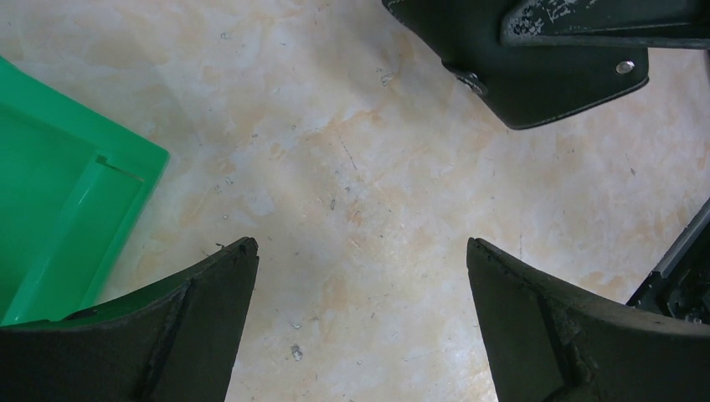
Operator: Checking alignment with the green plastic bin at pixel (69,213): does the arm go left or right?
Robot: Left, that's it.
